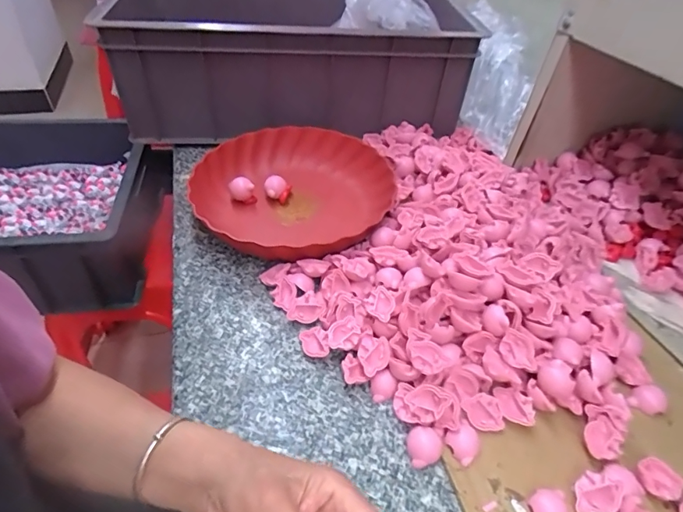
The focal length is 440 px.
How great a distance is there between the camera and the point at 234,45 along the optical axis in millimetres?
577

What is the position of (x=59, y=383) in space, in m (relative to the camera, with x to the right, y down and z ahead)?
(-0.205, 0.093, 0.318)

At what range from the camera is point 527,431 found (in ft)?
1.212

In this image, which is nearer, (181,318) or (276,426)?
(276,426)

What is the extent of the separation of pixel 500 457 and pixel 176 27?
0.597m

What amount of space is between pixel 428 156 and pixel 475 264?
25.3cm

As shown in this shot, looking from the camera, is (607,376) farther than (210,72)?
No

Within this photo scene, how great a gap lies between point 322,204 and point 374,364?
284mm

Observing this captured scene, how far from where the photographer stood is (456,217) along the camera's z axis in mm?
495

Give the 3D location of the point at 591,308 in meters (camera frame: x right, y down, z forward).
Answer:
(0.245, 0.052, 0.430)

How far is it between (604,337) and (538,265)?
8.6 cm

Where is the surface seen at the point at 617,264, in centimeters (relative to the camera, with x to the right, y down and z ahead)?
(32.0, 0.9, 50.9)

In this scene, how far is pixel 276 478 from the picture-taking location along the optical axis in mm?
253

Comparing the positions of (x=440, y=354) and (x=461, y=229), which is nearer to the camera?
(x=440, y=354)

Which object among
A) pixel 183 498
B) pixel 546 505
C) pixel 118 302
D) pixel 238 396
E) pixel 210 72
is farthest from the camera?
pixel 118 302

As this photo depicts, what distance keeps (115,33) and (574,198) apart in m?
0.615

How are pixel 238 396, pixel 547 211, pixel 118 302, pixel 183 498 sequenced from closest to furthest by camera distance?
pixel 183 498, pixel 238 396, pixel 547 211, pixel 118 302

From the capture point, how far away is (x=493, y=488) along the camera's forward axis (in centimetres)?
33.5

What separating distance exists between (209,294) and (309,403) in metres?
0.164

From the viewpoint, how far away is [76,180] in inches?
34.34

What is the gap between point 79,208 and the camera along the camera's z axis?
2.695 feet

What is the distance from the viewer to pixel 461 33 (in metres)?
0.595

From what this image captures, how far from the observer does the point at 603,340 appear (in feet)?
1.326
